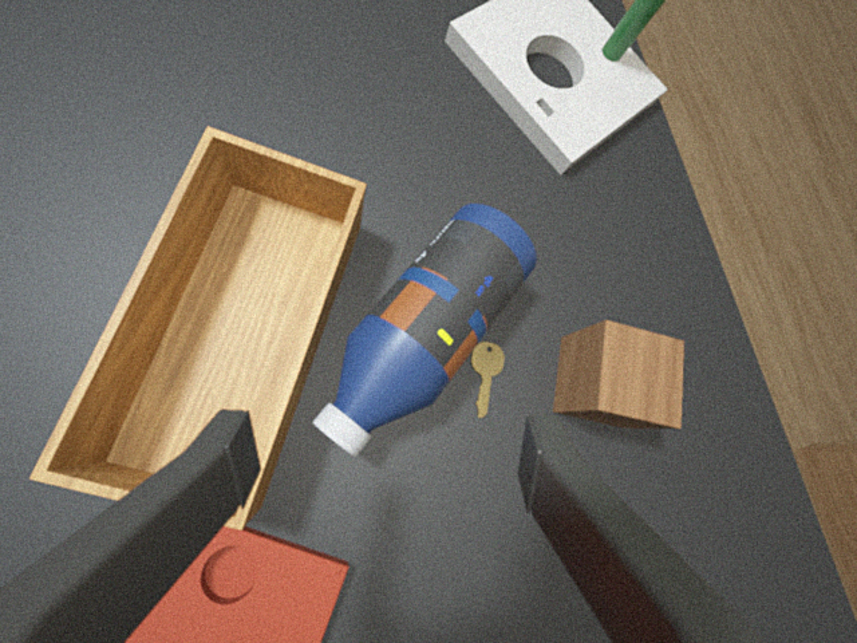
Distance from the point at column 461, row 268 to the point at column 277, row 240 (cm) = 12.5
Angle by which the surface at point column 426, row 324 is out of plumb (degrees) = 88
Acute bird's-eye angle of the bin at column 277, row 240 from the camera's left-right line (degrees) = 75
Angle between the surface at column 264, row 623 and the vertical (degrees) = 90
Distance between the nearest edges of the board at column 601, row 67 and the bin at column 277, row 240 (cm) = 15.7
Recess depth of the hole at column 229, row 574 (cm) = 0.9
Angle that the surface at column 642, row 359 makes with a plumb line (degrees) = 90
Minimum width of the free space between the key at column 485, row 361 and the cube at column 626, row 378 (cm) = 4.1
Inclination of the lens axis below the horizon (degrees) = 72
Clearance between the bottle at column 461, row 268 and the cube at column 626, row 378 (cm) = 5.0
